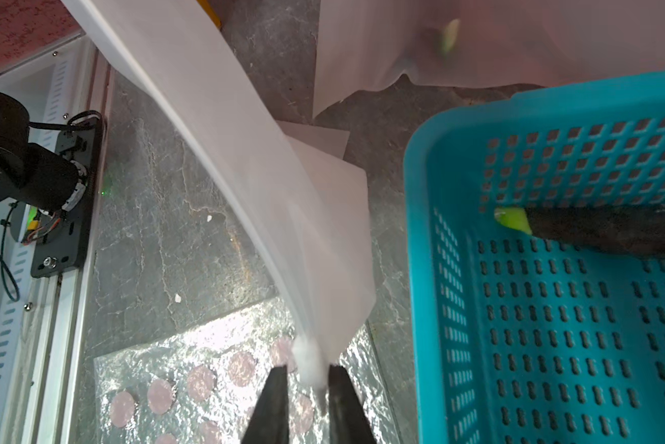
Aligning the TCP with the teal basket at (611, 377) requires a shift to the right.
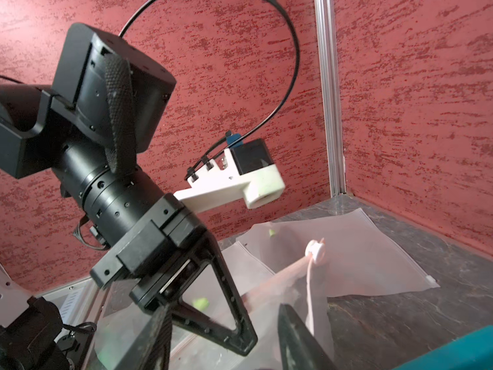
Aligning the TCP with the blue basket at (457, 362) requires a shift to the right.
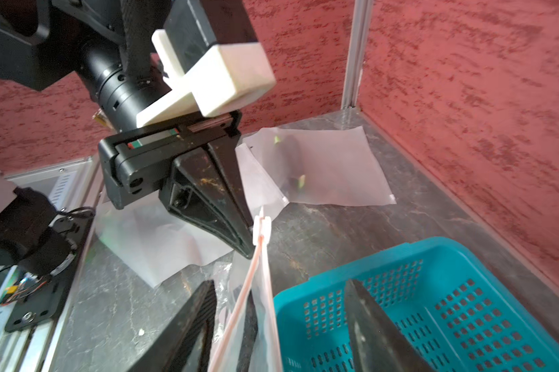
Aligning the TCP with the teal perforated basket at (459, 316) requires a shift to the right.
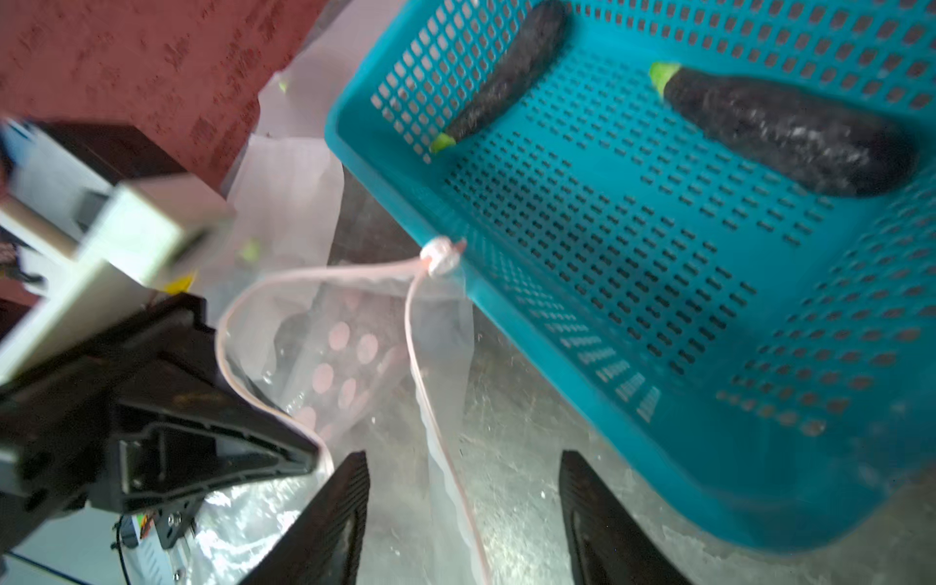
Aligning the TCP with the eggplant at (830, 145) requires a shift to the right.
